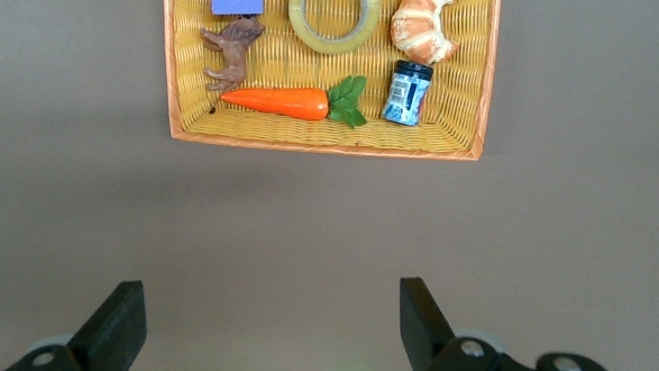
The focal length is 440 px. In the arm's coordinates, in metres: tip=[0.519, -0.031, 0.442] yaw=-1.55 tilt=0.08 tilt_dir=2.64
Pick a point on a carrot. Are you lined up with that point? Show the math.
Carrot: at (308, 103)
Spot straight below the gripper: (303, 115)
Gap right in the picture ≈ 0.007 m
Gap up in the picture ≈ 0.015 m
Picture right, in the arm's axes = (cos(yaw), sin(yaw)) = (cos(-1.55), sin(-1.55)) = (0.021, -1.000)
Picture up, in the arm's axes = (-sin(yaw), cos(yaw)) = (1.000, 0.021)
Move = gap right × picture right + gap up × picture up = 0.007 × (0.021, -1.000) + 0.015 × (1.000, 0.021) = (0.015, -0.007) m
Target = tip + move = (0.519, -0.031) + (0.015, -0.007) = (0.534, -0.038) m
Length of the move = √(0.015² + (-0.007)²) = 0.017 m
Lined up (within 0.02 m)? 0.017 < 0.02, so yes
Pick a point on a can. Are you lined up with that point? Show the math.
Can: at (410, 78)
Spot straight below the gripper: (303, 115)
Gap right in the picture ≈ 0.135 m
Gap up in the picture ≈ 0.048 m
Picture right, in the arm's axes = (cos(yaw), sin(yaw)) = (cos(-1.55), sin(-1.55)) = (0.021, -1.000)
Picture up, in the arm's axes = (-sin(yaw), cos(yaw)) = (1.000, 0.021)
Move = gap right × picture right + gap up × picture up = 0.135 × (0.021, -1.000) + 0.048 × (1.000, 0.021) = (0.051, -0.134) m
Target = tip + move = (0.519, -0.031) + (0.051, -0.134) = (0.570, -0.165) m
Length of the move = √(0.051² + (-0.134)²) = 0.143 m
Lined up (within 0.02 m)? 0.143 ≥ 0.02, so no
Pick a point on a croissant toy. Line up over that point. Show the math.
Croissant toy: at (415, 30)
Spot straight below the gripper: (303, 115)
Gap right in the picture ≈ 0.139 m
Gap up in the picture ≈ 0.105 m
Picture right, in the arm's axes = (cos(yaw), sin(yaw)) = (cos(-1.55), sin(-1.55)) = (0.021, -1.000)
Picture up, in the arm's axes = (-sin(yaw), cos(yaw)) = (1.000, 0.021)
Move = gap right × picture right + gap up × picture up = 0.139 × (0.021, -1.000) + 0.105 × (1.000, 0.021) = (0.108, -0.137) m
Target = tip + move = (0.519, -0.031) + (0.108, -0.137) = (0.627, -0.168) m
Length of the move = √(0.108² + (-0.137)²) = 0.174 m
Lined up before moving (within 0.02 m)? 0.174 ≥ 0.02, so no
